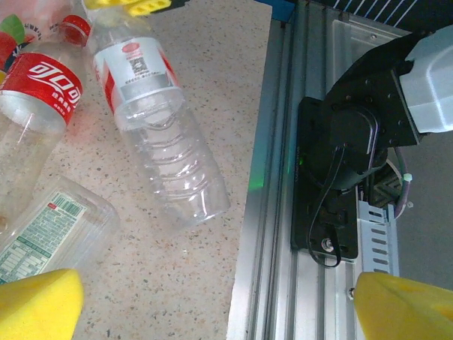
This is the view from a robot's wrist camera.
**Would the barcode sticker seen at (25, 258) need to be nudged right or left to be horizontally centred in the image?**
right

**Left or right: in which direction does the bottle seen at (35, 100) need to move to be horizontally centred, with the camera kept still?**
right

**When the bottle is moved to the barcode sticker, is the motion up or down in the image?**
down

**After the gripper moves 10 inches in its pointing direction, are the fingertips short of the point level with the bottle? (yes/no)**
No

